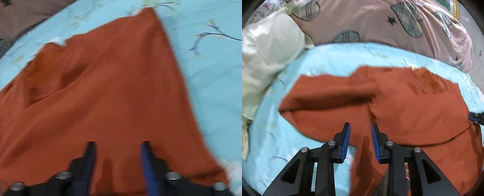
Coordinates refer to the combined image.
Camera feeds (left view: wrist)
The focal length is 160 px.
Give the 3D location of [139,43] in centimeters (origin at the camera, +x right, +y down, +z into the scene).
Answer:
(2.3, -6.8, 18.7)

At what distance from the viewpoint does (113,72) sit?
0.192 meters

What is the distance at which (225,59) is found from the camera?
0.135 metres

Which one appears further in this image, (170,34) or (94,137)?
(170,34)

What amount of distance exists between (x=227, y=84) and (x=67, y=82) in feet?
0.685

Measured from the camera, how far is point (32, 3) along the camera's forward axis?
1.092 feet

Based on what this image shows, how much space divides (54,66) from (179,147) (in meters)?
0.225

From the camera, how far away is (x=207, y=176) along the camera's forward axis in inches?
3.79

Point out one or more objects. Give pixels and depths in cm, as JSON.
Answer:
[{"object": "sweater", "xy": [106, 95], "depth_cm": 17.9}]

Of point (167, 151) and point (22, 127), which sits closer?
point (167, 151)

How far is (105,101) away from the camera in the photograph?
17.7cm

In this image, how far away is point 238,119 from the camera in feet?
0.340

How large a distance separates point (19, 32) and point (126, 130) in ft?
1.609

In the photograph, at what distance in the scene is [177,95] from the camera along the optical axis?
0.138m

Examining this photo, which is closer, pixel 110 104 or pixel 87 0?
pixel 110 104

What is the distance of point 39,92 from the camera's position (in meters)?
0.258

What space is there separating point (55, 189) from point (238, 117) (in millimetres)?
139

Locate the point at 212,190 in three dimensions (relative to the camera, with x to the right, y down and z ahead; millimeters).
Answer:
(49, 48, 63)
